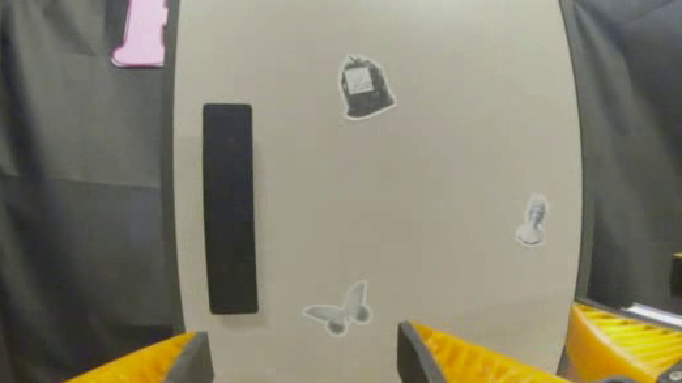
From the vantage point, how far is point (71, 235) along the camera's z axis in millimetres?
848

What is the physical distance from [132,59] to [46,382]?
1.027 m

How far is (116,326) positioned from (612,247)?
4.467ft

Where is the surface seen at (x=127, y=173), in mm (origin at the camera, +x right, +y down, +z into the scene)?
(-505, -33, 903)

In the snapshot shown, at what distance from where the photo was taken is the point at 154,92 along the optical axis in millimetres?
937

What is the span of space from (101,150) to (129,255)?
29.5cm

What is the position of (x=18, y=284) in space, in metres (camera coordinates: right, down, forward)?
(-0.771, 0.312, 0.792)

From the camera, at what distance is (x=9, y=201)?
79.5 centimetres

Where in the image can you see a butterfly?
(337,311)

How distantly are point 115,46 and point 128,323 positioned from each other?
2.644 ft

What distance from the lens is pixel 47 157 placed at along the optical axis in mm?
837

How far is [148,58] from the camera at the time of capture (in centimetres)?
93.9

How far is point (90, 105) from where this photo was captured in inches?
34.72

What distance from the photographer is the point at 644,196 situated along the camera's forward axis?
1.069m

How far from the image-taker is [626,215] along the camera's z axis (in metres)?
1.081

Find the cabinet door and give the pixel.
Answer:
[375, 158]
